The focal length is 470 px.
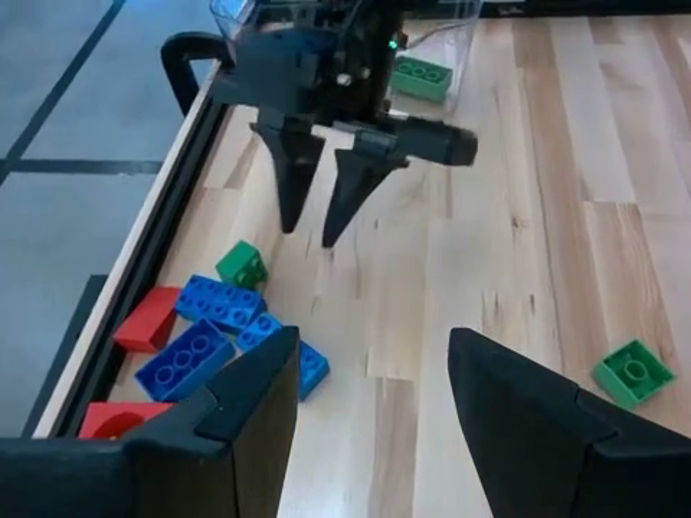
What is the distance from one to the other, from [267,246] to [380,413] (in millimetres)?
173

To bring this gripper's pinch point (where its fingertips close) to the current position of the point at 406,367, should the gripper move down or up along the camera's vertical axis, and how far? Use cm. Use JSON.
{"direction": "down", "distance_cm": 5.8}

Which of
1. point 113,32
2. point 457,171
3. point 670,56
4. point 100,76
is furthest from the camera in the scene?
point 113,32

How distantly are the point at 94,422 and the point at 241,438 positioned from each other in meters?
0.295

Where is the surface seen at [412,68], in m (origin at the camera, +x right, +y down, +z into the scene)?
(0.072, -0.205, 0.503)

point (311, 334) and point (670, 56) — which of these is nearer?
point (311, 334)

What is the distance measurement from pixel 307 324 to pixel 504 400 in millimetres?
291

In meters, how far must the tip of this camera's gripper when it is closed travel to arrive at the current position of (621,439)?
0.059

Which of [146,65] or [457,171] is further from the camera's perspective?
[146,65]

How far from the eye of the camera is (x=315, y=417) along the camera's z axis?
1.046 feet

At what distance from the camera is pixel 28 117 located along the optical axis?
1.938 m

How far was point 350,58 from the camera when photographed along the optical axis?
0.258 m

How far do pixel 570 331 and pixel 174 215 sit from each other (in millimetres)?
346

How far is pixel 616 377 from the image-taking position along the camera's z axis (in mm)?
297

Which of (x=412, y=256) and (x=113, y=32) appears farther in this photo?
(x=113, y=32)

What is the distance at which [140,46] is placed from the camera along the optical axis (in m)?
2.167

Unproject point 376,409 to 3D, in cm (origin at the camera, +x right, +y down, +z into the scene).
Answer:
(2.1, 10.3, 31.9)

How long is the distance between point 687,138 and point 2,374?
63.32 inches

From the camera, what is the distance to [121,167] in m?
1.711

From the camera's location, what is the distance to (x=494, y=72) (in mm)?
516

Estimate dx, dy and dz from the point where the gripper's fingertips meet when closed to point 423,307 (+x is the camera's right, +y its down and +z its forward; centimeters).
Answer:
(5.3, 1.7, 25.1)

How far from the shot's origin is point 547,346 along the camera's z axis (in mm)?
335

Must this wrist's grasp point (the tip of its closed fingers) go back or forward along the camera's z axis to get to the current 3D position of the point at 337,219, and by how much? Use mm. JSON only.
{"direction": "forward", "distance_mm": 207}

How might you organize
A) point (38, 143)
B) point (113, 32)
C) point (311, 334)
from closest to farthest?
point (311, 334) → point (38, 143) → point (113, 32)

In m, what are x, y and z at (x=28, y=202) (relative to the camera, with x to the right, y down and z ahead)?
(-1.154, -0.207, 1.649)

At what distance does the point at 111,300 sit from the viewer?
1.202 ft

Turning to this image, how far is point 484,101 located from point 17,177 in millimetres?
1869
